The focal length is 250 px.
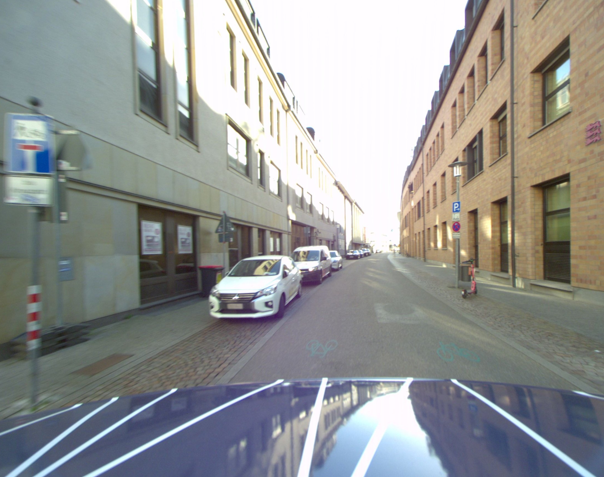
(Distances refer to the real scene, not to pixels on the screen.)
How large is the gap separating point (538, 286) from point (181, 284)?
11367 mm

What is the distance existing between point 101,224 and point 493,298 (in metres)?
10.9

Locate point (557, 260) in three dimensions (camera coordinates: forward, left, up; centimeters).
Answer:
(705, -797, -68)

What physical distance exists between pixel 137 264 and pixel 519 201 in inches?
483

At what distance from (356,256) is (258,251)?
1019 inches

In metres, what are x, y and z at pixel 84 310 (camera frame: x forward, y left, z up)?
(5.28, 4.21, -1.44)

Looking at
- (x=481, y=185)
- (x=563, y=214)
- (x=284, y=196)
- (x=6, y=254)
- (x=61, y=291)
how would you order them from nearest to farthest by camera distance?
(x=6, y=254)
(x=61, y=291)
(x=563, y=214)
(x=481, y=185)
(x=284, y=196)

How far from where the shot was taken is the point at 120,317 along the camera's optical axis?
235 inches

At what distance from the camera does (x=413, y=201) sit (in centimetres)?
3471

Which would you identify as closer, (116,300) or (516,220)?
(116,300)

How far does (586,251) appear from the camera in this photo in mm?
5745

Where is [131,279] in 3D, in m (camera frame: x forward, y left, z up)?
(6.30, 3.98, -0.99)

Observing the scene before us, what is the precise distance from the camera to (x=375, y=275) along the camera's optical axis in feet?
50.1

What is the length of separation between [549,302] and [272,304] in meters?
7.90

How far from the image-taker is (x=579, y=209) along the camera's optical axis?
598 centimetres

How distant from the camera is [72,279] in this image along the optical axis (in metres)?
5.10

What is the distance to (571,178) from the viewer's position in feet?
20.5

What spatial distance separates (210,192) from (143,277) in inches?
153

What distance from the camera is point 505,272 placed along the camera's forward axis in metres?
10.1

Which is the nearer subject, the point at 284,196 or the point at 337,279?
the point at 337,279

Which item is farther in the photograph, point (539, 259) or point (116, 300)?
point (539, 259)

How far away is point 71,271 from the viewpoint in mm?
5076

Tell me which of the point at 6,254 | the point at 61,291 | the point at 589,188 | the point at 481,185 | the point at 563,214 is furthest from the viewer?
the point at 481,185
